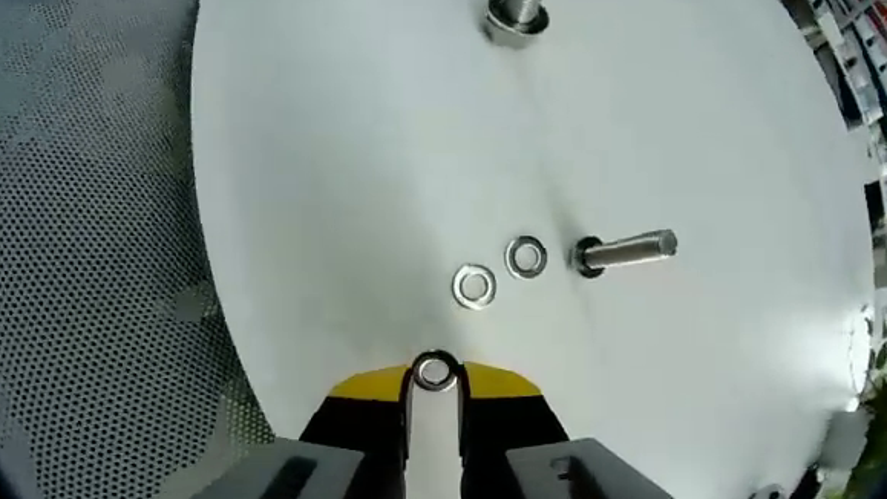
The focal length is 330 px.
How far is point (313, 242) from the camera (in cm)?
14.1
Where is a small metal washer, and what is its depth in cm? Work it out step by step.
Position in the image: (469, 270)
Endpoints: (474, 265), (474, 309)
Size in pixels = 309 - 265 = 44 px
Actual size ≈ 2.0 cm
Distance = focal length * actual size / size in pixels = 330 * 2.0 / 44 = 15.0 cm
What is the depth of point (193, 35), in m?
0.168
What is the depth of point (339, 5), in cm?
16.5
